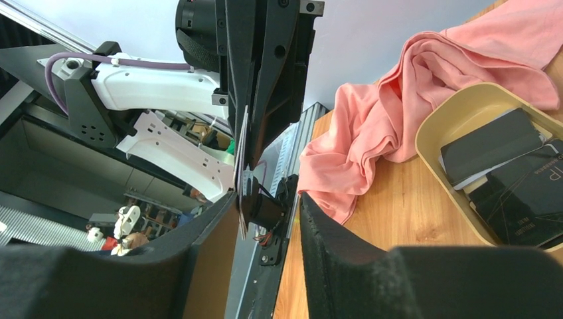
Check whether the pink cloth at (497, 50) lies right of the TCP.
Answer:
Yep.
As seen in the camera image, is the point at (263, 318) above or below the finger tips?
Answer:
The point at (263, 318) appears below the finger tips in the camera image.
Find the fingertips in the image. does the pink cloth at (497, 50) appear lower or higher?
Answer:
The pink cloth at (497, 50) is higher in the image.
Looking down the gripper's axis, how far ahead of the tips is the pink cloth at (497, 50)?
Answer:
Around 23.3 centimeters forward.
